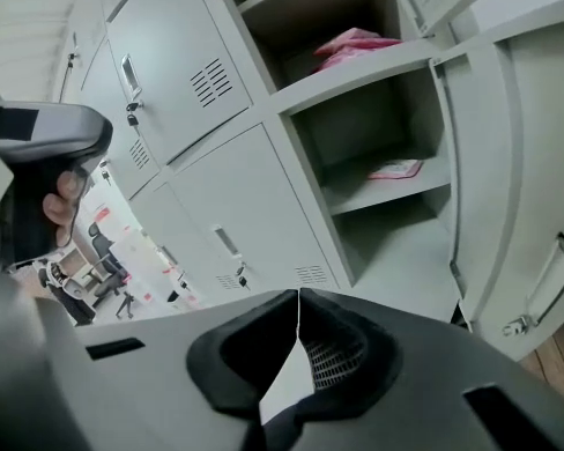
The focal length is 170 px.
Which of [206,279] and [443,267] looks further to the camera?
[206,279]

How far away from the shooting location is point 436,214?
423 mm

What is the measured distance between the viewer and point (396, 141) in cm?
51.4

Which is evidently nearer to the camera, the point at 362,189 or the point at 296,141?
the point at 296,141

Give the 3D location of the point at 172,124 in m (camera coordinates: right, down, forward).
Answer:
(-0.222, -0.192, 0.284)

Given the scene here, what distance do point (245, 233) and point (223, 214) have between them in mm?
65

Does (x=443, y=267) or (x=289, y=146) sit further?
(x=443, y=267)

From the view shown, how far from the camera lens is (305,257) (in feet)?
1.291

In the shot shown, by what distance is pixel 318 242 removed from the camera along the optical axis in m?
0.358

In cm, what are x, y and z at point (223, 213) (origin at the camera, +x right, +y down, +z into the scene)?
(-13.2, -2.6, 38.8)

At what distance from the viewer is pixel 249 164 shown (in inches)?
11.89

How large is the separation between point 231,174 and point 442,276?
517mm

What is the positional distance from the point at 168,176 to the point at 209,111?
206 mm

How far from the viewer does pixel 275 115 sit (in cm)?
23.9

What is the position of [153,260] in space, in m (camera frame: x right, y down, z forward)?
(-1.077, 0.317, 1.312)

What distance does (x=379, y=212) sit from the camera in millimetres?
590

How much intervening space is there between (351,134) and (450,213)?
42.4 centimetres

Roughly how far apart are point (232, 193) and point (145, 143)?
26.7 centimetres

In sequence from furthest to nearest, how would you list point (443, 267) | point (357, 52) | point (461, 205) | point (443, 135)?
point (443, 267)
point (443, 135)
point (461, 205)
point (357, 52)

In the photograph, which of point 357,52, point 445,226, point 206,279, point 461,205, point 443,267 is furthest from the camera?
point 206,279

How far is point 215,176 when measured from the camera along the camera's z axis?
337 mm

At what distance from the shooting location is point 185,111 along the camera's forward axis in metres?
0.265
